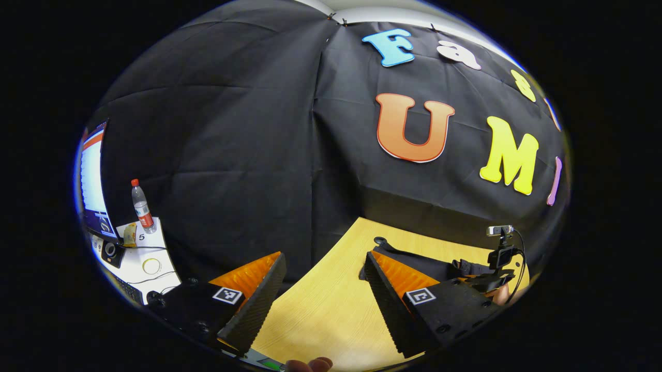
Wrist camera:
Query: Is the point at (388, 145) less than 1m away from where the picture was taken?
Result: Yes.
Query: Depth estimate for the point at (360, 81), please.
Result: 54.3cm.
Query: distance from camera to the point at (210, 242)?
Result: 49.8cm.
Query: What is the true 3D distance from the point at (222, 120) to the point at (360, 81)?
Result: 56.0cm.
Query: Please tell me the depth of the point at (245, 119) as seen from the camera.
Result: 47.5cm.
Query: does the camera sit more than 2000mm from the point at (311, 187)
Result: No.
